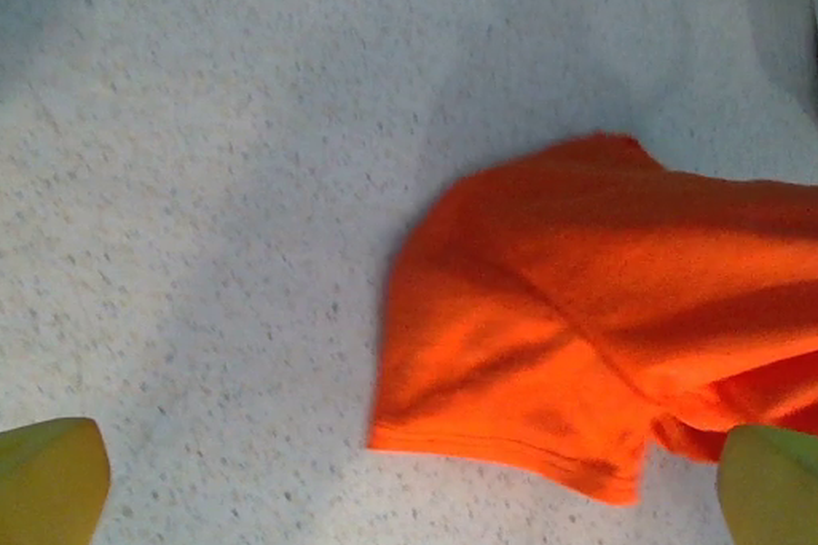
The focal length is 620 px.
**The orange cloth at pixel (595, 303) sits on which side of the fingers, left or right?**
Right!

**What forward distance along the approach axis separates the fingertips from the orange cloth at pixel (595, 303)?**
Around 20 centimetres to go.

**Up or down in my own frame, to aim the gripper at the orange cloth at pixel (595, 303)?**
It's down.

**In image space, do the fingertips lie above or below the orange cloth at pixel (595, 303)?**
The fingertips appear below the orange cloth at pixel (595, 303) in the shot.

